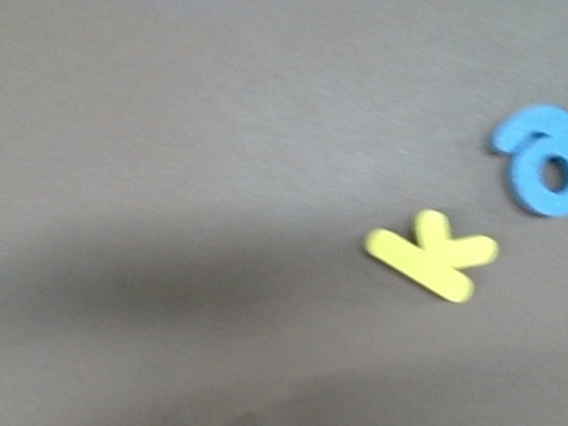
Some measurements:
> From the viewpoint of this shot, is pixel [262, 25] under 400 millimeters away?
yes
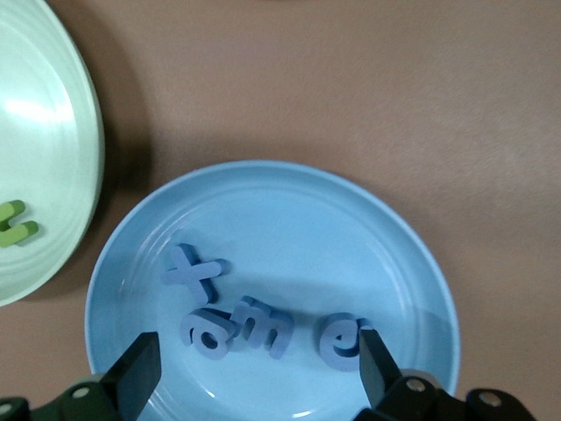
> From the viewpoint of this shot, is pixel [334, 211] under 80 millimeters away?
no
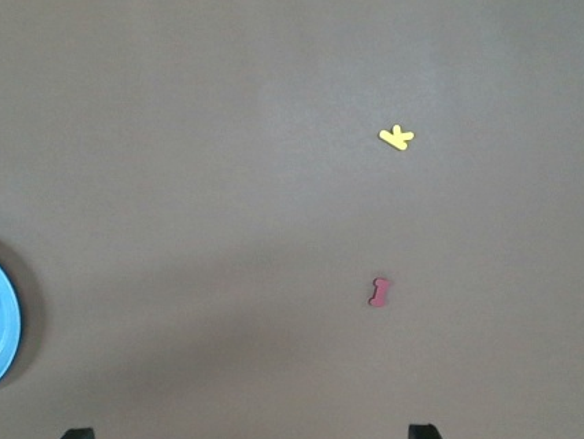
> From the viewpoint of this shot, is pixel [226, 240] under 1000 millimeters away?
yes
